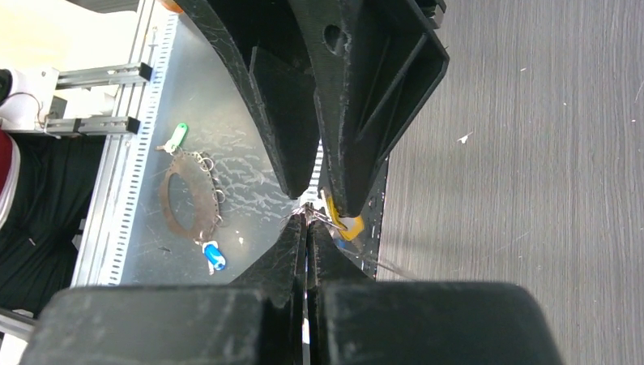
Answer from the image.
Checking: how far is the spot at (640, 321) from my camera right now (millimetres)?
384 mm.
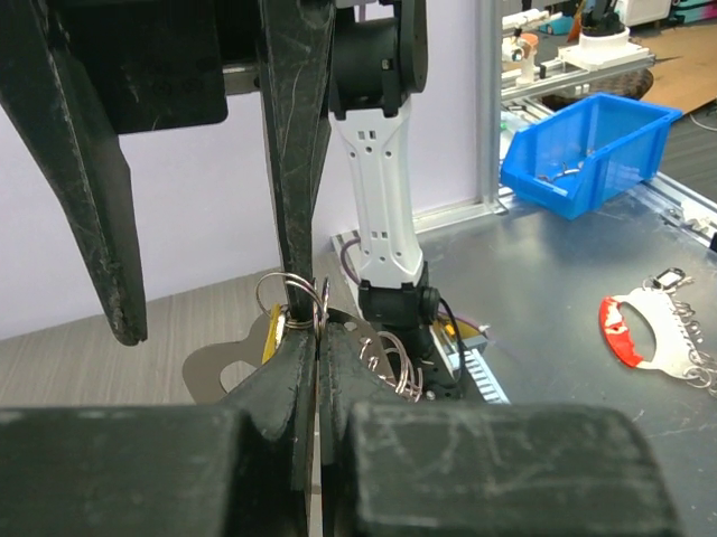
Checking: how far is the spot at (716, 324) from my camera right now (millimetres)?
608 mm.
